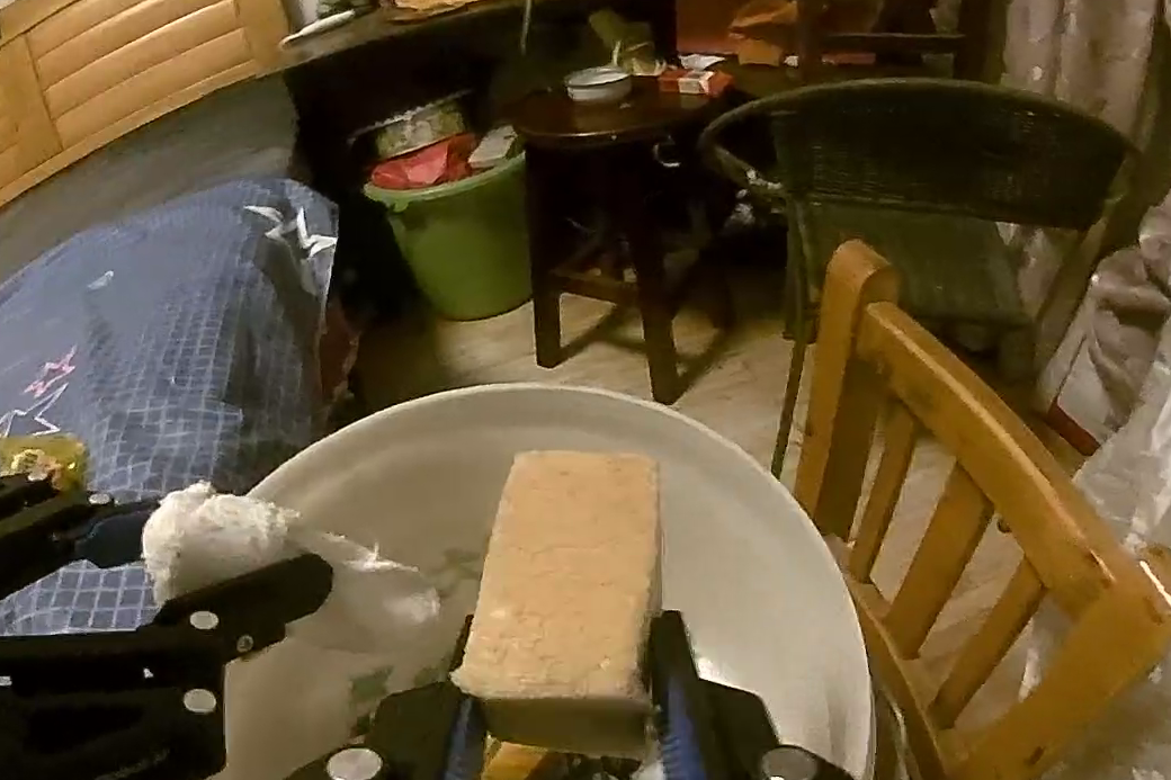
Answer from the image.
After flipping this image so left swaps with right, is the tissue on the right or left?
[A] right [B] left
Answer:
[A] right
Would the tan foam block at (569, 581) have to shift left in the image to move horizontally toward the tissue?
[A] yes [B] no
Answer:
[A] yes
